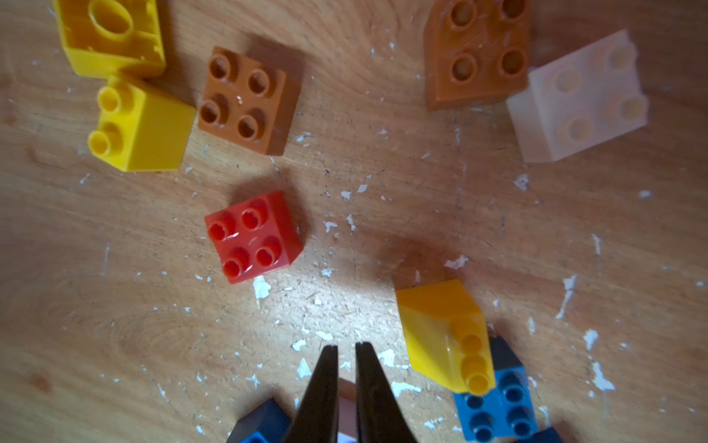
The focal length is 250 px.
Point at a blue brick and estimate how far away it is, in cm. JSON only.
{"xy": [497, 414], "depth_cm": 11.1}
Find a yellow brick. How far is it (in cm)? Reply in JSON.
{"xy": [443, 322], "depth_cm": 9.2}
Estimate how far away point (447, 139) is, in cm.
11.3
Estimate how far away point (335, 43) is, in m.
0.111
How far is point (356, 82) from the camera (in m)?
0.113
